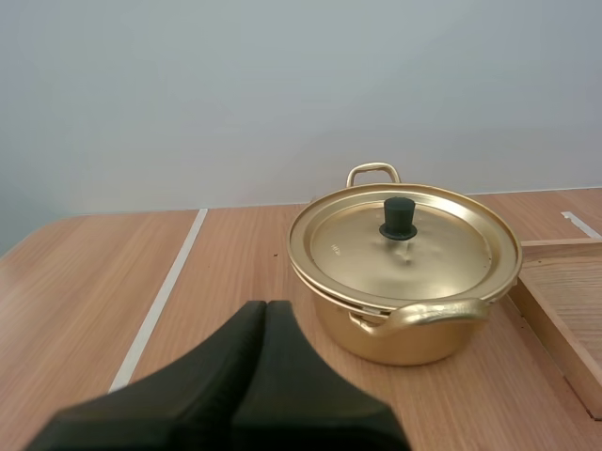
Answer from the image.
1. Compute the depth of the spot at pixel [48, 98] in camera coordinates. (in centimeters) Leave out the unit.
41.9
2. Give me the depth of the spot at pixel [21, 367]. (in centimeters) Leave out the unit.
28.4
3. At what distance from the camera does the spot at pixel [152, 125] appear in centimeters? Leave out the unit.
43.7
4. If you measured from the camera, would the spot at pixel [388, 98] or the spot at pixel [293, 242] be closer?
spot at pixel [293, 242]
